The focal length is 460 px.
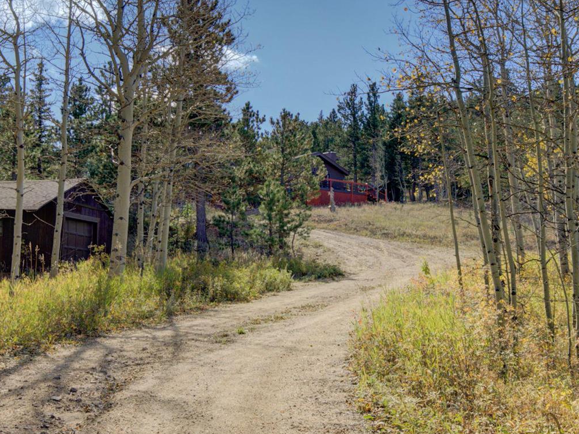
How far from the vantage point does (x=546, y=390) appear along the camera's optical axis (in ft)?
16.1

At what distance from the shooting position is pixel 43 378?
5.18m

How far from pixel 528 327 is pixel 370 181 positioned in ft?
162

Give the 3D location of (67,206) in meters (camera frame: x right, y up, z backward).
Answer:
(-9.40, 0.40, -19.43)

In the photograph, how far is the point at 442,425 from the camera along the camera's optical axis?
13.2 ft

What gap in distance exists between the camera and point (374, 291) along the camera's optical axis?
47.2 ft

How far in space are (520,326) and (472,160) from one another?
2568 mm

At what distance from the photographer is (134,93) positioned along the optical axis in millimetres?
11070

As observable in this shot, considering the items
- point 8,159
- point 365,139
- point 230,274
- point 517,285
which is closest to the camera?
point 517,285

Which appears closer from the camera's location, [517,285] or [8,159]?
[517,285]

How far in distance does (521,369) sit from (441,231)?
2820cm

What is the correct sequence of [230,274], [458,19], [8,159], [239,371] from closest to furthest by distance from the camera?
[239,371], [458,19], [230,274], [8,159]

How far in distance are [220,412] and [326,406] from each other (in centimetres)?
111

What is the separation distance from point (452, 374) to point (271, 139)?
30000mm

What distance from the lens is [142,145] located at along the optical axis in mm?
13641

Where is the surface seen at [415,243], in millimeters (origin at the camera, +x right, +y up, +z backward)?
(8034, -1718, -29701)

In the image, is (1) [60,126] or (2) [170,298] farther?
(1) [60,126]

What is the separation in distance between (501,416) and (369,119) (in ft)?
169

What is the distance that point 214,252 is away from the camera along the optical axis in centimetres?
2198

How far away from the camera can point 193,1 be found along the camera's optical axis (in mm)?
12447

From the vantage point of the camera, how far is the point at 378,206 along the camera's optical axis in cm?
4360

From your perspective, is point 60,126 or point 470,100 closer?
point 470,100

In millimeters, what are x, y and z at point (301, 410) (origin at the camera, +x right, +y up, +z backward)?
(119, -1961, -4562)
